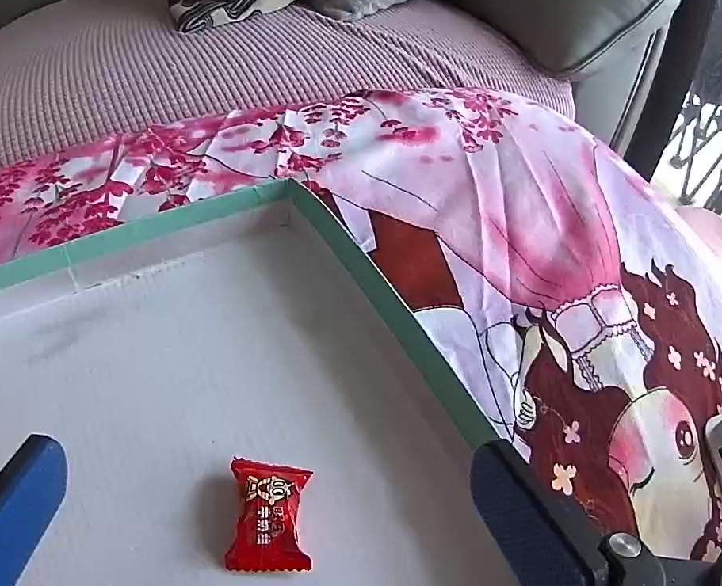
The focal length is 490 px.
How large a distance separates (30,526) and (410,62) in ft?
1.580

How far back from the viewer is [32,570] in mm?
128

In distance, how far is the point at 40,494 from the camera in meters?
0.081

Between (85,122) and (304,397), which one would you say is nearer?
(304,397)

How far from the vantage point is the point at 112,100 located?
1.144 feet

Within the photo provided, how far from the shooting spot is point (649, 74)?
1.946ft

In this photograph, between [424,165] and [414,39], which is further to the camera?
[414,39]

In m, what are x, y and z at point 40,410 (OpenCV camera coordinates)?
(-0.134, 0.051, 0.171)

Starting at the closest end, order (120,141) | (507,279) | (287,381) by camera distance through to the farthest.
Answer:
(287,381), (507,279), (120,141)

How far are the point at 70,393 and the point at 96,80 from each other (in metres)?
0.322

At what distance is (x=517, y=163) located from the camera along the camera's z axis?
33.2cm

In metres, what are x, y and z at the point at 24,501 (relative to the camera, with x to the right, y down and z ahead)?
(-0.065, 0.043, 0.073)

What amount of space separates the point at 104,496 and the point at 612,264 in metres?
0.291

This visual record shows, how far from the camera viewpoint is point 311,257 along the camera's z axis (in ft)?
0.798

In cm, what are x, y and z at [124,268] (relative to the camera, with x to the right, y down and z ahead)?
(-11.8, -1.2, 22.4)

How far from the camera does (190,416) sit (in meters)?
0.183

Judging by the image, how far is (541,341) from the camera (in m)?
0.227

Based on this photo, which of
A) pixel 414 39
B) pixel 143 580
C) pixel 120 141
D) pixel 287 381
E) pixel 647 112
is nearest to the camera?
pixel 143 580

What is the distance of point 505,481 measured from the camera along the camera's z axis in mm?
95

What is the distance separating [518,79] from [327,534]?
506 mm

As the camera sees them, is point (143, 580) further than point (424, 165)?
No

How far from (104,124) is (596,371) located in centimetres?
37.8

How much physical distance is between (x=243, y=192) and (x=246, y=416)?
0.373 feet
